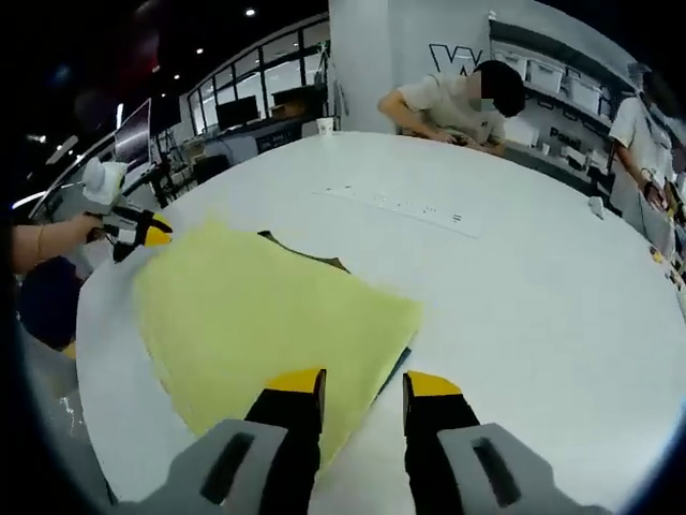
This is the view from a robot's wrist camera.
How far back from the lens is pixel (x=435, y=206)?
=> 13.6 in
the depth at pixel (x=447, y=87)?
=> 25.5 in
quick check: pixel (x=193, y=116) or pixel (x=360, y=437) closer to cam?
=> pixel (x=360, y=437)
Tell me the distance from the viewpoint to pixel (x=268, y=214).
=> 14.0 in
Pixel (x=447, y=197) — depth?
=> 14.5 in
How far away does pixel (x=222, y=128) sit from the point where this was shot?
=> 75.5 in
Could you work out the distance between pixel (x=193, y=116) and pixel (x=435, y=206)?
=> 250.7 in
